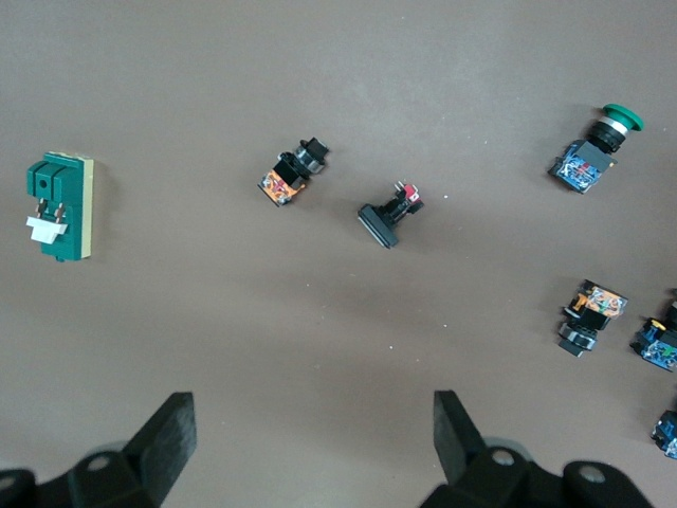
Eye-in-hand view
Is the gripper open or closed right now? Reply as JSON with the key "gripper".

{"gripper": "open"}

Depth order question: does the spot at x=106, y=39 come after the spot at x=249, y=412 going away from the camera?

no

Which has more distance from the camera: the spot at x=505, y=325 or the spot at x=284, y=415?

the spot at x=284, y=415

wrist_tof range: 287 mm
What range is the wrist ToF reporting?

The wrist ToF reads 287 mm.

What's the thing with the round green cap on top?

It looks like a push button switch with a green head.

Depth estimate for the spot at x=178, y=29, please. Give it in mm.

426 mm

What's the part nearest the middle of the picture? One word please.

Switch

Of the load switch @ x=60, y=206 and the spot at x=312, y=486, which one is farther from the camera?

the spot at x=312, y=486

